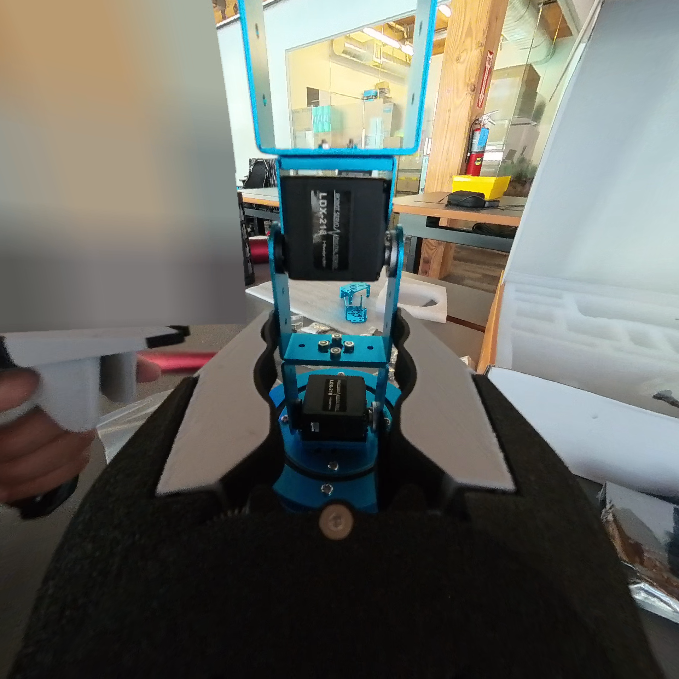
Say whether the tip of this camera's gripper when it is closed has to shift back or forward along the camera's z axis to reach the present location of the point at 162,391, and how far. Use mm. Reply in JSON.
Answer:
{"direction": "forward", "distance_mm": 182}

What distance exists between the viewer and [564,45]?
378.5 centimetres

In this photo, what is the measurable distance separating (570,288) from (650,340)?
5.12 inches

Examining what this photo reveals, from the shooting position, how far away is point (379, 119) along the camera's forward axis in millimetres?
4020

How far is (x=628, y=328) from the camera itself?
33.0 cm

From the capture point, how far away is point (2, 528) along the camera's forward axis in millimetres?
211

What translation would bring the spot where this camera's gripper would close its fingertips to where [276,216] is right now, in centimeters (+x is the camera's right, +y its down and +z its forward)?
(-43.3, -82.9, 180.5)

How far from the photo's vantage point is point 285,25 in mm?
4245

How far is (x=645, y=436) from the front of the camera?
20.6 centimetres

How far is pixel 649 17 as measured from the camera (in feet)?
0.69

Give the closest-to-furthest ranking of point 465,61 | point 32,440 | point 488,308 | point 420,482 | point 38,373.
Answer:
1. point 420,482
2. point 38,373
3. point 32,440
4. point 488,308
5. point 465,61

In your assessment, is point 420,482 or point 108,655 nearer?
point 108,655

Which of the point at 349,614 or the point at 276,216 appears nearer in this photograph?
the point at 349,614

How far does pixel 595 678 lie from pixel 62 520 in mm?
315

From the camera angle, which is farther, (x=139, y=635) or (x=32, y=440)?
(x=32, y=440)

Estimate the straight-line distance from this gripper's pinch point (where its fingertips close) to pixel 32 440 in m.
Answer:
0.18

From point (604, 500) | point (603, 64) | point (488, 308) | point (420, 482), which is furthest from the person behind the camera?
point (488, 308)

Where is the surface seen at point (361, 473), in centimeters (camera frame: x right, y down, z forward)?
(1.3, 7.7, 16.5)

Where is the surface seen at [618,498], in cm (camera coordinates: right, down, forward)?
(20.6, 11.7, 21.0)

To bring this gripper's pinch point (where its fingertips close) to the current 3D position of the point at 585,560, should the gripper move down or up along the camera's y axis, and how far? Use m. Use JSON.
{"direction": "down", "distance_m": 0.054}

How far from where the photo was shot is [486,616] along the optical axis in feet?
0.13

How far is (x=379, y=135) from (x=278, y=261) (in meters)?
4.96

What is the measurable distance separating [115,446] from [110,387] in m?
0.14

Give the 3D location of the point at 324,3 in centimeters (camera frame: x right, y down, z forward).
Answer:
(-19.4, -445.1, 377.2)

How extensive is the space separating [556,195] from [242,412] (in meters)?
0.44

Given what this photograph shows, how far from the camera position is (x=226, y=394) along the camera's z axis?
0.08 m

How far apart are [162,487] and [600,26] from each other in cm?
41.1
